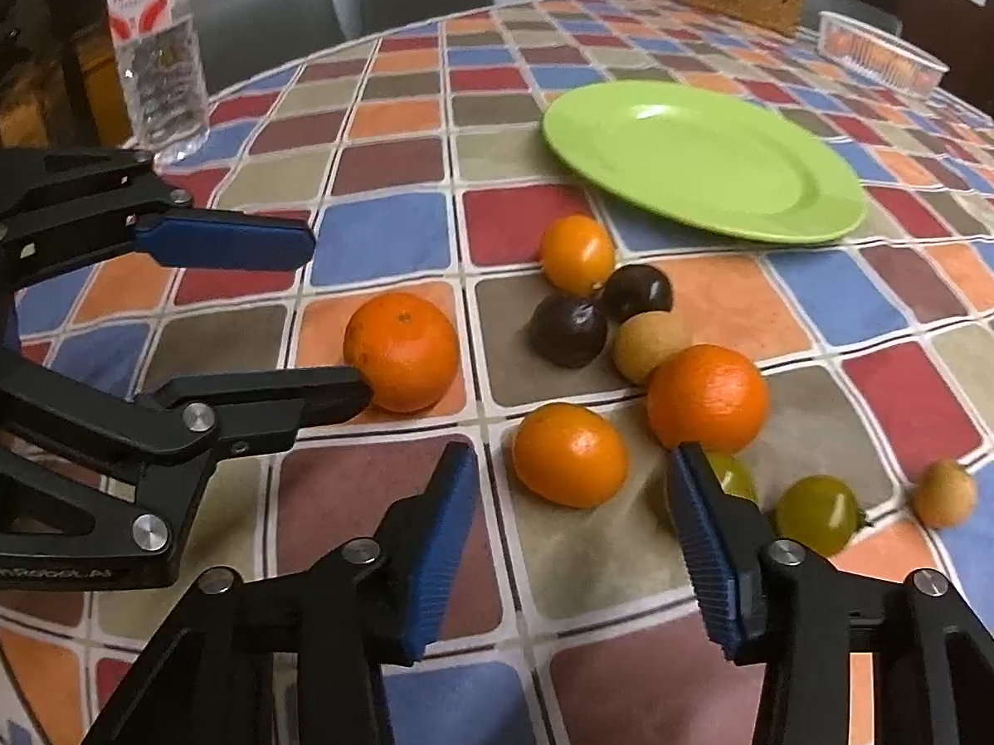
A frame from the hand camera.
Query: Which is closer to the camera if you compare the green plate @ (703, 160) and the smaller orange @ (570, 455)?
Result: smaller orange
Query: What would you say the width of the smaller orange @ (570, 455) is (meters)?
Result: 0.035
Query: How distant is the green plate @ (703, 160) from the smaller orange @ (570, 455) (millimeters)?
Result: 250
